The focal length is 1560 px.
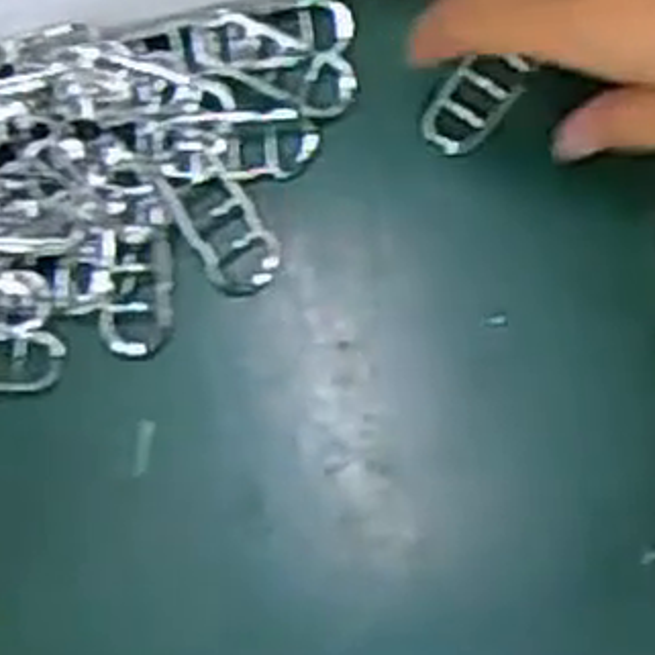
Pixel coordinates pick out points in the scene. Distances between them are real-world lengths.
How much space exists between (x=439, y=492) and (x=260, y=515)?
0.06m

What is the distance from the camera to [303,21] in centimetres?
52.5

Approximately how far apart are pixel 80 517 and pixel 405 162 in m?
0.15

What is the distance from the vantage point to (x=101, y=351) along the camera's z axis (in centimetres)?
50.3

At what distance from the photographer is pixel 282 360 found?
19.80 inches

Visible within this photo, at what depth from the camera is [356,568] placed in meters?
0.49

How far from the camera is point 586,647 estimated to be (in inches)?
18.88

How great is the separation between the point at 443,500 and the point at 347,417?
39 millimetres

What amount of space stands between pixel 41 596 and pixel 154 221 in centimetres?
12.2

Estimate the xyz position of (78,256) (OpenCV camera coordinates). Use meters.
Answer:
(-0.080, -0.023, 0.504)

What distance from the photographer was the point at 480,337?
50.3 cm

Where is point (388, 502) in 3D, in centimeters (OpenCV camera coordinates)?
(1.9, 5.4, 49.1)

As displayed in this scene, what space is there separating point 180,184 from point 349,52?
0.242 feet

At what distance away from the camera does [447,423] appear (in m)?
0.50

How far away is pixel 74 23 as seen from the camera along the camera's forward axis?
504mm

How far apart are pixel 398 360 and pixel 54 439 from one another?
112 mm

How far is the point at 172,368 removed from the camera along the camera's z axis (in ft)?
1.65

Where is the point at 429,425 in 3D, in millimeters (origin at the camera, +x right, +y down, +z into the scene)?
(32, 30, 497)
